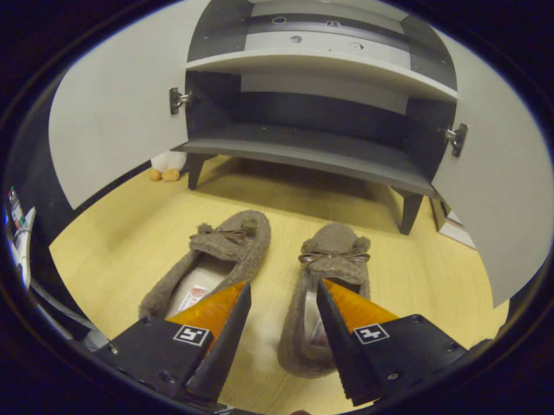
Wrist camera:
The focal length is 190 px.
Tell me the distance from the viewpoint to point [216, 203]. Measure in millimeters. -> 352 millimeters
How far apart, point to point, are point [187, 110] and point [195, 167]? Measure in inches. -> 5.5 inches
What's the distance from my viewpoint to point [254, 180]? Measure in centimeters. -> 42.9 centimeters
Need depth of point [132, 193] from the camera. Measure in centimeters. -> 37.1 centimeters
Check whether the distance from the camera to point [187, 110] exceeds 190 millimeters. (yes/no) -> yes
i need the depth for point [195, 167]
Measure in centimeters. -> 35.8 centimeters
